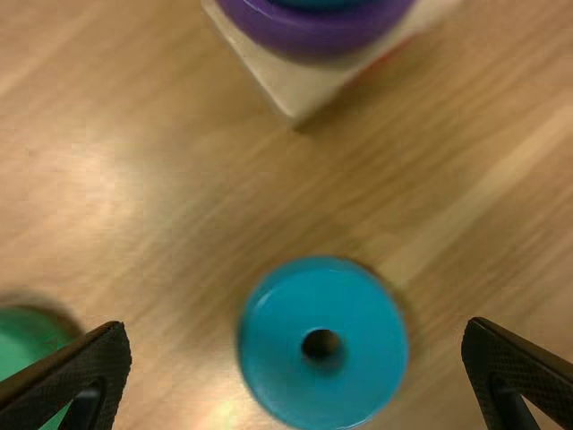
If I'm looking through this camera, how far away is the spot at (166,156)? 14.0 centimeters.
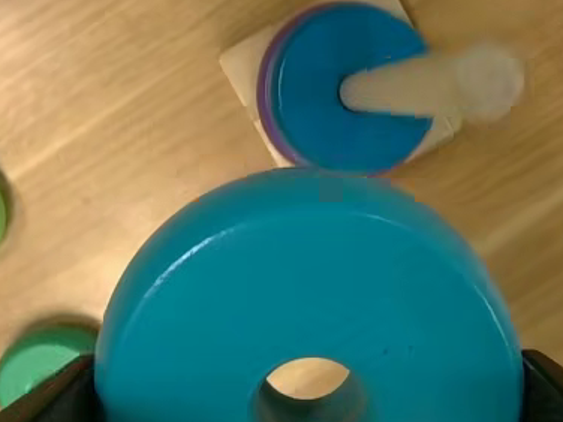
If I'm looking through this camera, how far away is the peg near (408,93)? 13.8 centimeters.
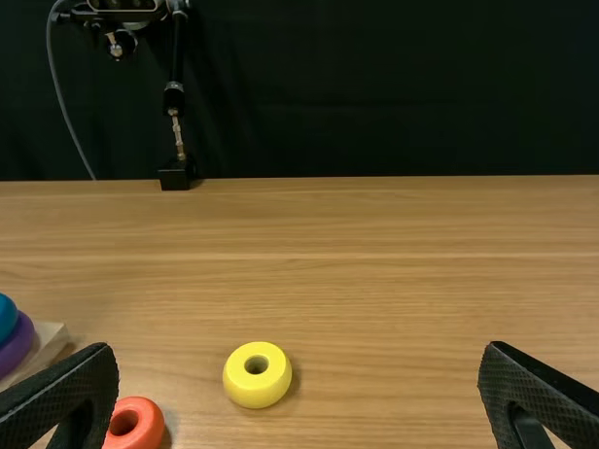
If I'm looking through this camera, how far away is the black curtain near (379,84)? 65.9 centimeters.
